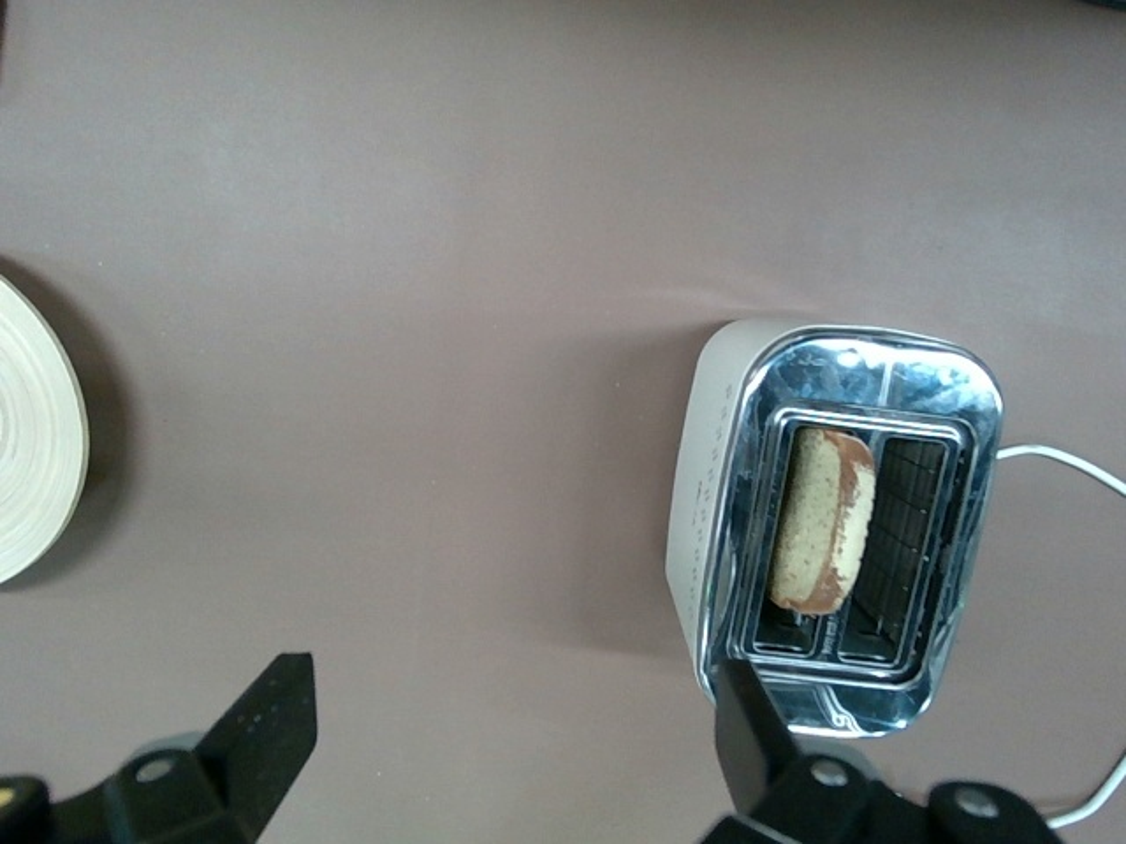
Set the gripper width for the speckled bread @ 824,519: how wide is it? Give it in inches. 2.0
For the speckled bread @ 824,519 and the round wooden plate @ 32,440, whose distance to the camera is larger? round wooden plate
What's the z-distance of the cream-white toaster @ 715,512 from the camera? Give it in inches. 15.8
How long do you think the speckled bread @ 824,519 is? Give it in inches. 4.1
